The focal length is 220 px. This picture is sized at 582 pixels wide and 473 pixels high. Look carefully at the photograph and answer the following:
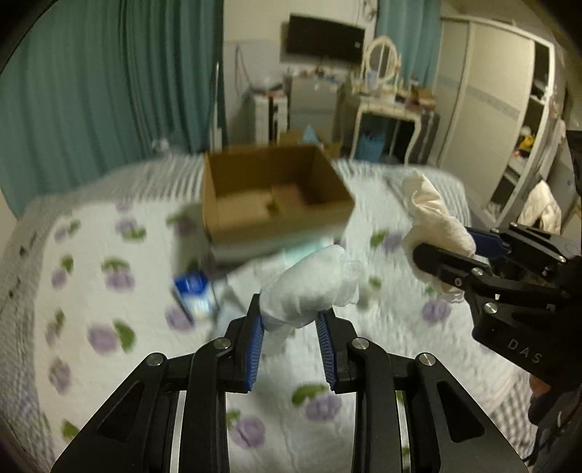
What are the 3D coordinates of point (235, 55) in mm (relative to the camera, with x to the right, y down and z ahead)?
(-472, -1659, 1408)

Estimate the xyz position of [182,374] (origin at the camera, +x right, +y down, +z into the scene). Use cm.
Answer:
(-3.7, 4.5, 6.2)

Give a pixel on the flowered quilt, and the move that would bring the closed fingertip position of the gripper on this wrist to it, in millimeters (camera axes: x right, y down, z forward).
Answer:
(108, 290), offset (-257, 31, 110)

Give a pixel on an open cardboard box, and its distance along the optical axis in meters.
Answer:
(272, 192), 0.465 meters

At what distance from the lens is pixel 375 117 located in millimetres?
1948

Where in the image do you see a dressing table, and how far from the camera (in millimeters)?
[382, 109], 1600 millimeters

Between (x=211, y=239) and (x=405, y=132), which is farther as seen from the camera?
(x=405, y=132)

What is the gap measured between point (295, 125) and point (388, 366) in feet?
6.26

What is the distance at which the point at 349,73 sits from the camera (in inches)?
65.96

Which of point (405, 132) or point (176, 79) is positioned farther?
point (405, 132)

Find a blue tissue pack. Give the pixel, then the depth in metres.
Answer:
(194, 294), 0.295 metres

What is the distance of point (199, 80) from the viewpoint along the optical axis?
4.990ft

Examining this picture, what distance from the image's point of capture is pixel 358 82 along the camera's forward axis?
1.61m

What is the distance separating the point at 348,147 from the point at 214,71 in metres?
1.53

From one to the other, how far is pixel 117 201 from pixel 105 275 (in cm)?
20.8

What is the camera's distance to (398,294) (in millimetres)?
314

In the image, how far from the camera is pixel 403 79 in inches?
65.23

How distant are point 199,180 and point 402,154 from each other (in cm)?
239.0

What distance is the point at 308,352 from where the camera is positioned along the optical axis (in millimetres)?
277

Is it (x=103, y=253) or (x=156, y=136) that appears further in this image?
(x=156, y=136)

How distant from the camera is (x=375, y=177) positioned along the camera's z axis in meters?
0.49
